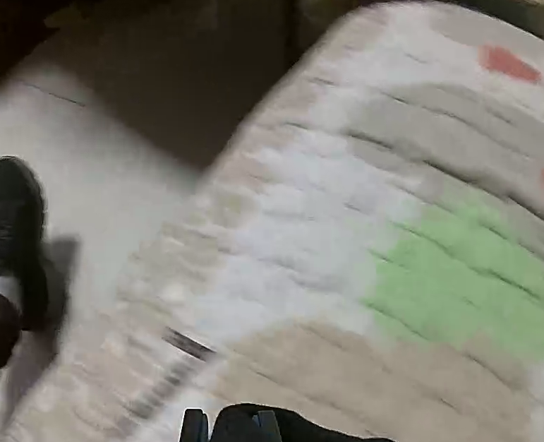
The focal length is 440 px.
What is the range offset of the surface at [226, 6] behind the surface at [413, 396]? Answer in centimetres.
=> ~74.6cm
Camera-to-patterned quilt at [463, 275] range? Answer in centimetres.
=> ~18.3cm
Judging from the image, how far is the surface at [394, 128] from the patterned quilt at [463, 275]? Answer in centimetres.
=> ~8.9cm
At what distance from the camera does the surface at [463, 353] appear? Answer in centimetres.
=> ~16.4cm
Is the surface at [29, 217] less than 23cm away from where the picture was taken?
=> nope
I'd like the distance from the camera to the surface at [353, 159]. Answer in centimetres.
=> ~22.2cm
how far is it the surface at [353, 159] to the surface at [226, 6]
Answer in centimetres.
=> ~83.1cm
